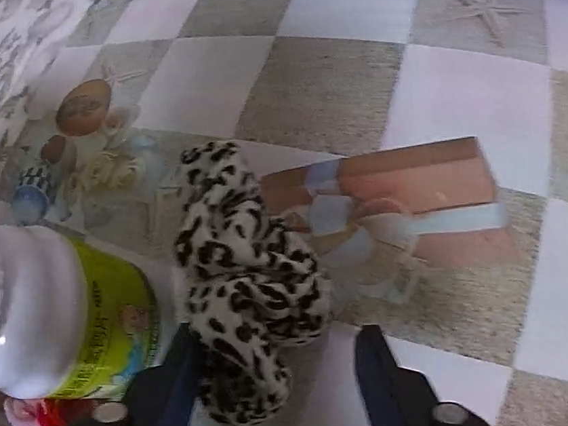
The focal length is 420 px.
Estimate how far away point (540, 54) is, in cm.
14.5
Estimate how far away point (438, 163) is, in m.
0.148
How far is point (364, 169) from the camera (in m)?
0.158
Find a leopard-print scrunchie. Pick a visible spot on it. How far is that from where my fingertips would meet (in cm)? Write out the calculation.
Where the fingertips would meet: pixel (278, 338), depth ~ 12.9 cm
Leopard-print scrunchie: pixel (258, 289), depth ~ 11.6 cm
Ahead = object depth - fingertip depth = 11.6 - 12.9 = -1.3 cm
Right of the fingertips ~ -0.6 cm
Down from the fingertips ~ -1.8 cm
Distance = sqrt(ahead**2 + right**2 + down**2) = sqrt((-1.3)**2 + (-0.6)**2 + (-1.8)**2) = 2.3 cm
